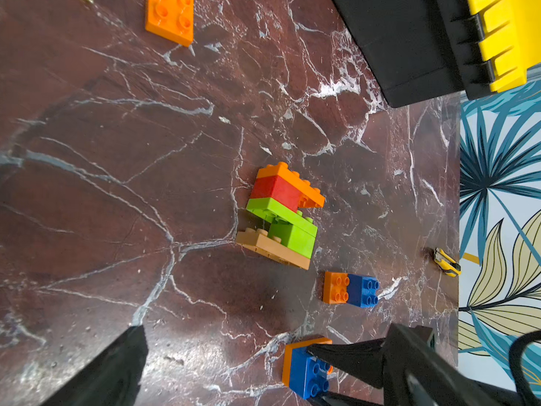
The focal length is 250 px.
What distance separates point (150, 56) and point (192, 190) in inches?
3.70

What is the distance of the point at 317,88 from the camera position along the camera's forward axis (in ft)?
0.960

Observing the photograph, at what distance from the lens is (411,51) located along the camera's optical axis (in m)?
0.323

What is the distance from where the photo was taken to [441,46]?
303mm

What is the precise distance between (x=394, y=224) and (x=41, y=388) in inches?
16.94

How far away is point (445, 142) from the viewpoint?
1.980 feet

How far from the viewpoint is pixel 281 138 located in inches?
9.91

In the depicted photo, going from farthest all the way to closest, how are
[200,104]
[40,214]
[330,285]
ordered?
1. [330,285]
2. [200,104]
3. [40,214]

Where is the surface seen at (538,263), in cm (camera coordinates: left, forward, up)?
(-59.7, 57.0, -12.6)

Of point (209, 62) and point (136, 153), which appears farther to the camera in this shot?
point (209, 62)

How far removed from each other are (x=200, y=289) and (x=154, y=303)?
34mm

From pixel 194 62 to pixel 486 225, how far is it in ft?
2.564

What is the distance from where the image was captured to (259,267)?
229 mm

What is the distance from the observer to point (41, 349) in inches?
5.23

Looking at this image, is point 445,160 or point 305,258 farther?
point 445,160

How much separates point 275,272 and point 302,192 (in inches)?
3.09

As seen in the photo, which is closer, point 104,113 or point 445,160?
point 104,113

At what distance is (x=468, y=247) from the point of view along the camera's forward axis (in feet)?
2.200

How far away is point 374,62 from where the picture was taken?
358 millimetres

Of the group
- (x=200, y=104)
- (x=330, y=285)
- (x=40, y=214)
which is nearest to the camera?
(x=40, y=214)

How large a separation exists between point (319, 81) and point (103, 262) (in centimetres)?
27.6

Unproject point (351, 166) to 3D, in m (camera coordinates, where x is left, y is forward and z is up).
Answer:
(-0.109, 0.335, 0.046)

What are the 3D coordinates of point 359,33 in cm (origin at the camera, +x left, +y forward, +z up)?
(-12.0, 33.3, 21.6)
